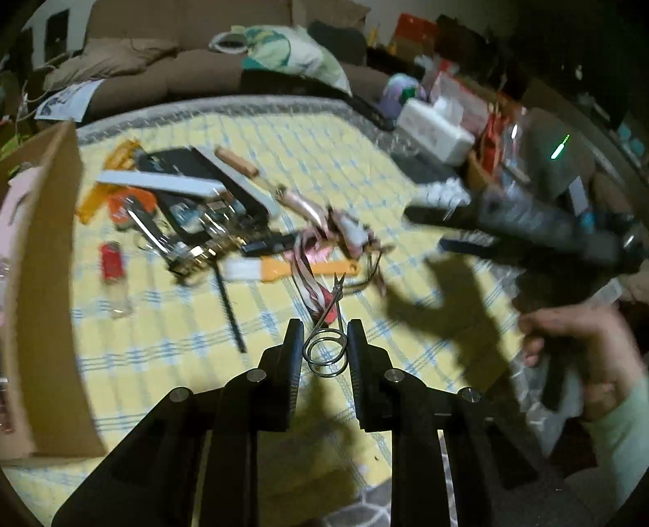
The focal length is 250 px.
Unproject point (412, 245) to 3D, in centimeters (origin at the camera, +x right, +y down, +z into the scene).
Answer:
(10.9, -2.2, 30.2)

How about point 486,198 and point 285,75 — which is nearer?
point 486,198

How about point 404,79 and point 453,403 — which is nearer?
point 453,403

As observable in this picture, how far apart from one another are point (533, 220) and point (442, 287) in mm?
168

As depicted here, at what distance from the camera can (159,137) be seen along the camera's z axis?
0.304 meters

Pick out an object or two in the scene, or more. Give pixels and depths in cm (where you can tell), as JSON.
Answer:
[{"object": "small red-capped vial", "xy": [112, 268], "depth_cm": 16.8}, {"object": "small metal scissors", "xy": [328, 326]}, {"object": "orange-handled brush", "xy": [275, 269], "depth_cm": 22.6}, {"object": "brown cardboard box", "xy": [41, 285]}]

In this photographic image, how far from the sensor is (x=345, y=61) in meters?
1.174

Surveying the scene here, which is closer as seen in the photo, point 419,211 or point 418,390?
point 418,390

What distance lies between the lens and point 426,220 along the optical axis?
0.171 meters

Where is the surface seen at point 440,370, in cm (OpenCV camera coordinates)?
(11.0, 10.1, 20.8)

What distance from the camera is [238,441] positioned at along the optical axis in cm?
4.7

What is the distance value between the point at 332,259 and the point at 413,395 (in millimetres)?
195

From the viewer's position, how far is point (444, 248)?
25.6 centimetres

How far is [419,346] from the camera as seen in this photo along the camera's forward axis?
219mm

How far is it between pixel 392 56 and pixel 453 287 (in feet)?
5.440

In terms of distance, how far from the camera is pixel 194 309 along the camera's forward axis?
184 mm

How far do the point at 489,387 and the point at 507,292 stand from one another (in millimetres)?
163

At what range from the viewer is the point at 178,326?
171 mm
